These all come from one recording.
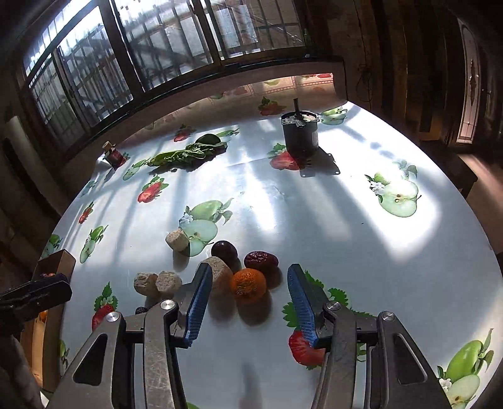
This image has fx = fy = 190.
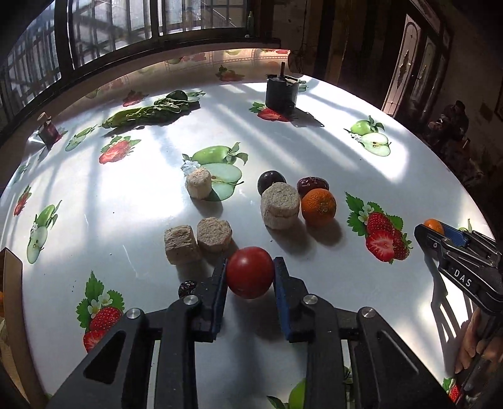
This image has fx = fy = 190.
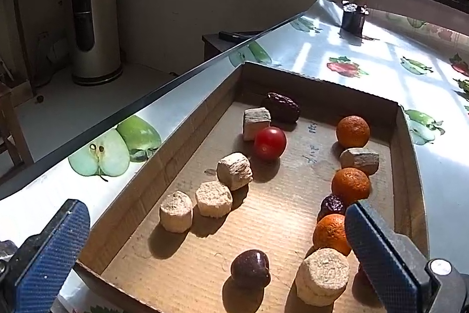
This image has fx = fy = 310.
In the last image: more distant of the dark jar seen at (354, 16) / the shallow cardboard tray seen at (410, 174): the dark jar
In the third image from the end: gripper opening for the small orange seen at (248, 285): 3.0 centimeters
